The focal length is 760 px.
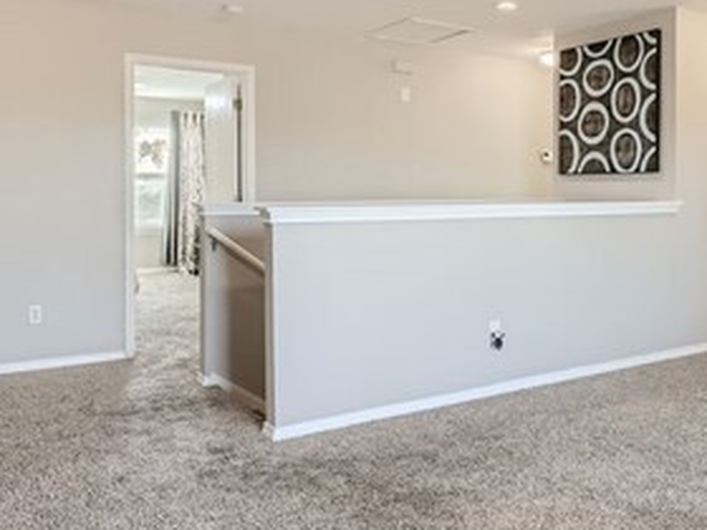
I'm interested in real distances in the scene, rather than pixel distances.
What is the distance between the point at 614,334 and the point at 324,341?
6.42ft

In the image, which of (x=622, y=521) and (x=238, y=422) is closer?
(x=622, y=521)

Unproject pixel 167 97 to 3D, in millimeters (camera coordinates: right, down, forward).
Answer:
(-2296, -2175, 10019)

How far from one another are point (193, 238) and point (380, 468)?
7.36 m

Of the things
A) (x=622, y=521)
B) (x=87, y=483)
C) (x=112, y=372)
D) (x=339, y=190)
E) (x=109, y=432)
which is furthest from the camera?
(x=339, y=190)

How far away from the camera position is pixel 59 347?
17.5 feet

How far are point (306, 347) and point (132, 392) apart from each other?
137 cm

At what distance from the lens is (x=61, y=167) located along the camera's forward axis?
17.1 ft

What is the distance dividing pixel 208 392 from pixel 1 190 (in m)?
1.90

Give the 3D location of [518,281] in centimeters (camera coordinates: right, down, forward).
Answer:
(94, 9, 418)

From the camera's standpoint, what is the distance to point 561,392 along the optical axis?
4.12 metres

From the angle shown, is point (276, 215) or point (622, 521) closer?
point (622, 521)

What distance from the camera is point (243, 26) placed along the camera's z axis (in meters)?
5.61

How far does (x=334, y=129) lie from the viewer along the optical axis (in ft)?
19.7

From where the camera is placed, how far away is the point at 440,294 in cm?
394

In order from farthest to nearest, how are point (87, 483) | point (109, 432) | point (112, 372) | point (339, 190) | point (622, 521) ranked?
point (339, 190)
point (112, 372)
point (109, 432)
point (87, 483)
point (622, 521)

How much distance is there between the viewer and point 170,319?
6.88 metres

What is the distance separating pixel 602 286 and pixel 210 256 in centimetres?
232

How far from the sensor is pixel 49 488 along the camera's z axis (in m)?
3.17

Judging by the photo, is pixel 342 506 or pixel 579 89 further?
pixel 579 89

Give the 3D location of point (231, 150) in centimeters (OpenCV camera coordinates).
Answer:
(-90, -90, 602)

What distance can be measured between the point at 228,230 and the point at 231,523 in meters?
2.08

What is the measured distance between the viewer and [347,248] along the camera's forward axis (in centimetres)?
368
